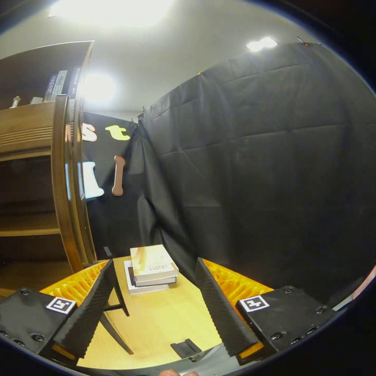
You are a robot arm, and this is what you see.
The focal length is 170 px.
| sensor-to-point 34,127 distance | 0.236 m |
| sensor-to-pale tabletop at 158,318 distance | 0.393 m |
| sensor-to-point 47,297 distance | 0.046 m |
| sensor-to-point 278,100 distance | 0.571 m |
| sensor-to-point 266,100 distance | 0.613 m |
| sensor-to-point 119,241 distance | 0.910 m |
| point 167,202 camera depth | 1.183 m |
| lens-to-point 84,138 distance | 0.960 m |
